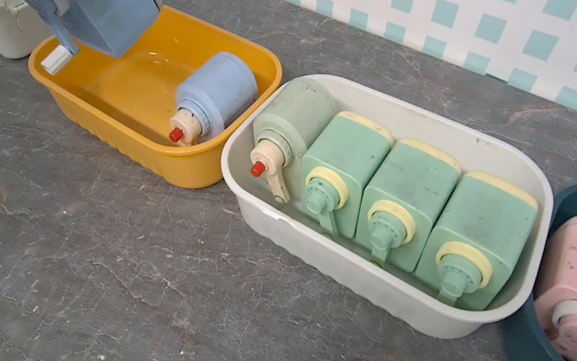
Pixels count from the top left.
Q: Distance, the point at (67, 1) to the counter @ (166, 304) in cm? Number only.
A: 21.7
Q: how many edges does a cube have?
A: a cube has 12 edges.
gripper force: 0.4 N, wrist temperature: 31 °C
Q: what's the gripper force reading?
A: 0.4 N
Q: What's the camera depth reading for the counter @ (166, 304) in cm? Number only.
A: 31.7
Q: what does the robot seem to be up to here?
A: sorting containers into tubs by colour
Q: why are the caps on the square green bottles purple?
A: they aren't purple, the caps on the square bottles are green with yellow rings around them.
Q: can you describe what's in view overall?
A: several plastic tubs sit on a dark grey, marbled surface, with pastel bottle-like containers lying in them. a white tub holds green ones, a yellow-orange tub has a blue one, and there's some pink in a tub at the right edge. a white and teal checked pattern runs along the back.
